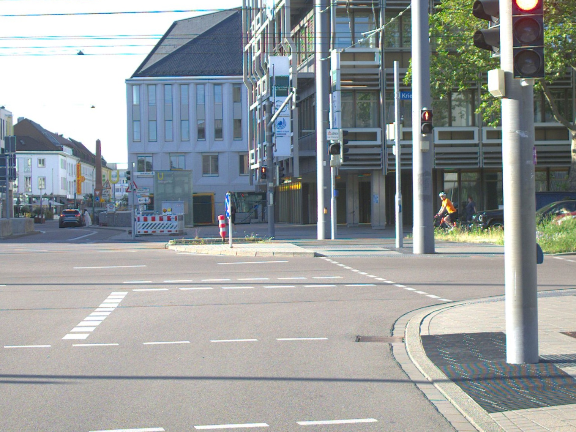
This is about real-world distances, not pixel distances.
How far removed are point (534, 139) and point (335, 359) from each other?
56.3m

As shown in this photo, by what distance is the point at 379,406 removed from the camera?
30.7 ft

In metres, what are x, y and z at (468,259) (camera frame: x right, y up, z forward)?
(3.82, -0.90, 27.61)

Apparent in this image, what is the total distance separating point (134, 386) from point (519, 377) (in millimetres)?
3167

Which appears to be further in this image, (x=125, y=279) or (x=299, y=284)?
(x=125, y=279)

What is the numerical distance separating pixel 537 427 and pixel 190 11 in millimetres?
29758

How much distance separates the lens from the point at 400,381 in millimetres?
10725

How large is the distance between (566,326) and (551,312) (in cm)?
176

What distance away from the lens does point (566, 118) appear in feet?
242

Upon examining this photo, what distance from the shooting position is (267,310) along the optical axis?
55.8 ft

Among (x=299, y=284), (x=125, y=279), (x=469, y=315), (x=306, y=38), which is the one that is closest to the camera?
(x=469, y=315)

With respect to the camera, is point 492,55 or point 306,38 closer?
point 492,55

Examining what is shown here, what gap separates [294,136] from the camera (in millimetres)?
66941

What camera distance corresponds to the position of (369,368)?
11.6m

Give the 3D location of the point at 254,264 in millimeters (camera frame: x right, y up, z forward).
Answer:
(-683, -989, 26550)

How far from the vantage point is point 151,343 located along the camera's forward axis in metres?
13.3

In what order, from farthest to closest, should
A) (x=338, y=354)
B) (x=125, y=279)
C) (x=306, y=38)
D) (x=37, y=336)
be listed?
(x=306, y=38) > (x=125, y=279) > (x=37, y=336) > (x=338, y=354)

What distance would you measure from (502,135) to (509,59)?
9.50m

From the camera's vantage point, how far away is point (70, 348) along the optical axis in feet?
42.4

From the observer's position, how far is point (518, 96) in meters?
61.6

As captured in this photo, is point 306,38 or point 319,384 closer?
point 319,384

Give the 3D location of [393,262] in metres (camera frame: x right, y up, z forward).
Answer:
(2.16, -0.94, 26.56)

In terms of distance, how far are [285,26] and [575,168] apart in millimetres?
18044
